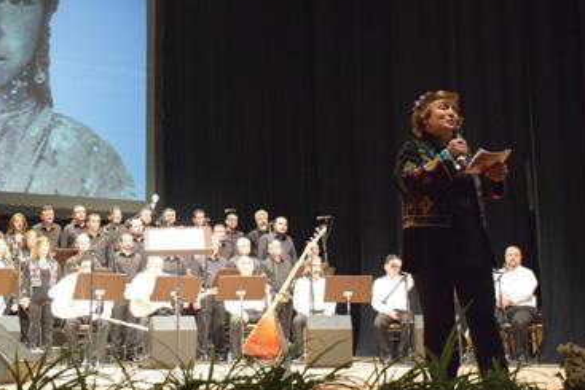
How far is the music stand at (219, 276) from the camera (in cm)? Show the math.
Opposite edges: (212, 284), (237, 270)
Physical span ≈ 31.3 cm
Span in the image = √((237 - 212)² + (284 - 270)²) = 29 px
Focal length ≈ 930 px
Distance from the camera = focal length · physical span / span in the image = 930 · 31.3 / 29 = 1003.8 cm
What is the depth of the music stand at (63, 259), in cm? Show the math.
Opposite edges: (73, 248), (59, 276)
Physical span ≈ 34.8 cm
Span in the image = √((73 - 59)² + (276 - 248)²) = 31 px
Distance from the camera = focal length · physical span / span in the image = 930 · 34.8 / 31 = 1044.0 cm
